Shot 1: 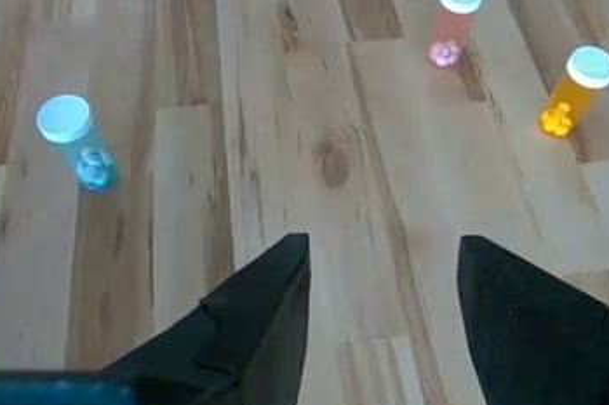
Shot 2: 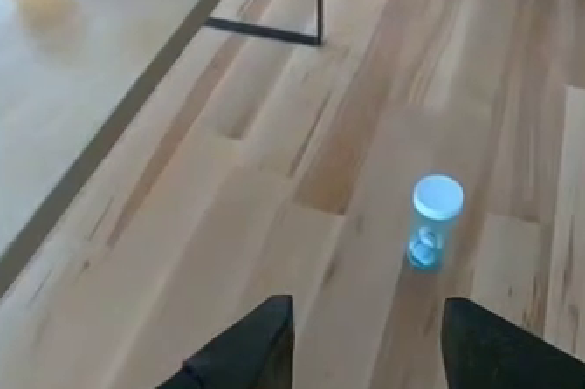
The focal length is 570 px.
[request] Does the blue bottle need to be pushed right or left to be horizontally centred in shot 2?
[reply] left
